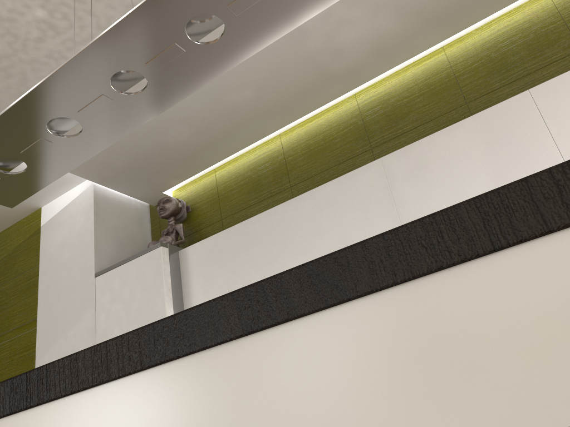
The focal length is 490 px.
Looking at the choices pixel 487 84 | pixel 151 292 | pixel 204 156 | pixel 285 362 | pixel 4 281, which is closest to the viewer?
pixel 285 362

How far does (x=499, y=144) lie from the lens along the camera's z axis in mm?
1952

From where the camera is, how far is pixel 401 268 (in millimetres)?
465

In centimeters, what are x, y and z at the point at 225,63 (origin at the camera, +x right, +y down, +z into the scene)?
(-17, -43, 142)

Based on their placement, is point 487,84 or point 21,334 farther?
point 21,334

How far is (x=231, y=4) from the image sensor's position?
4.07 feet

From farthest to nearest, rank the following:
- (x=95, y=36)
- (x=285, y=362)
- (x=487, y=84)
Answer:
(x=487, y=84)
(x=95, y=36)
(x=285, y=362)

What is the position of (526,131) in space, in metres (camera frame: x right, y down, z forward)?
(0.93, -0.32, 1.91)

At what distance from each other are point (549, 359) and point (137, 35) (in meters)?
1.21

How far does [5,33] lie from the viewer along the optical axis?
200 cm

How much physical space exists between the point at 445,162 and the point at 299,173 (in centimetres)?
100

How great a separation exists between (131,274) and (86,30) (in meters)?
1.27

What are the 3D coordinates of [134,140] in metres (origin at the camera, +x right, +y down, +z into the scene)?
(-0.85, -0.41, 2.77)

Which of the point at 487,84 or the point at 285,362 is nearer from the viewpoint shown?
the point at 285,362

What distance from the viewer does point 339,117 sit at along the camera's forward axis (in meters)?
2.83

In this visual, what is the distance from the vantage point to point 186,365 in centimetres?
58

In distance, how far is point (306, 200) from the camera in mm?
2374

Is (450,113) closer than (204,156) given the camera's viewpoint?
Yes

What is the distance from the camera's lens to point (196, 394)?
0.56m

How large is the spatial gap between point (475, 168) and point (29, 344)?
2724 mm

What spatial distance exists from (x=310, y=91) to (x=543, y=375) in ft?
7.92

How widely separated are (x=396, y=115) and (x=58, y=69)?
1772mm

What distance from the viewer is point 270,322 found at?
1.72 ft
